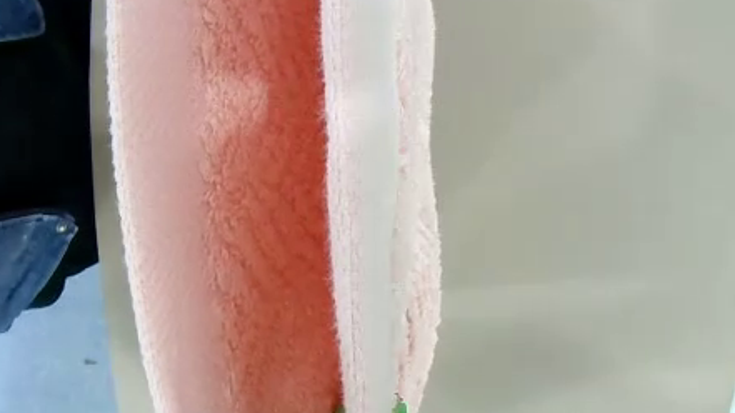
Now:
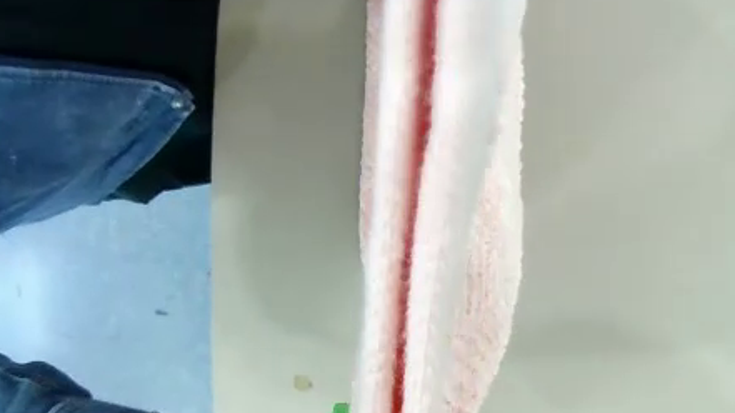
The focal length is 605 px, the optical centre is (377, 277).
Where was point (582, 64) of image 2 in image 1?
[449, 74]
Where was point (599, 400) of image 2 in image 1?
[505, 410]
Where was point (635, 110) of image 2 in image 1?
[508, 115]
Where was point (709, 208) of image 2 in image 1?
[595, 206]
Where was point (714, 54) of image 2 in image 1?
[585, 49]
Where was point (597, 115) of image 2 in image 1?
[469, 125]
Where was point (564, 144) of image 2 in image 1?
[438, 157]
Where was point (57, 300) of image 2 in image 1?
out of view
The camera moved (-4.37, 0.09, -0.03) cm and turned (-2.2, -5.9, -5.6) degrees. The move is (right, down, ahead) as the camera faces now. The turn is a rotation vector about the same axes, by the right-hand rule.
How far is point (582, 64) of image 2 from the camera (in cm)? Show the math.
In image 1: (449, 74)
Lens distortion: too large to triangulate
Depth ≈ 44.1 cm
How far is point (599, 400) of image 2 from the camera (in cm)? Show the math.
In image 1: (505, 410)
Lens distortion: too large to triangulate
Depth ≈ 50.7 cm
